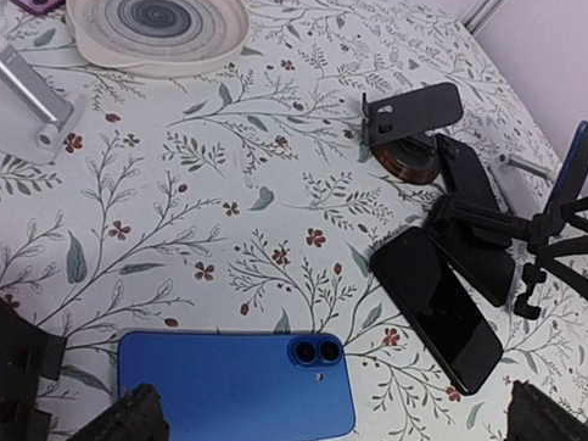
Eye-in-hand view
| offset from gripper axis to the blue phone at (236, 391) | 2.3 inches to the left, then 4.3 inches down |
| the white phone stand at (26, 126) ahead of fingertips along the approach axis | 6.9 inches |
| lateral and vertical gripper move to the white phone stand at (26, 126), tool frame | 8.7 inches to the left, then 1.3 inches up |
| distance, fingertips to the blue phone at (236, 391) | 6.0 inches |
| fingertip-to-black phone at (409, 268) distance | 9.9 inches |
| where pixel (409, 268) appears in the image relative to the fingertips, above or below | above |
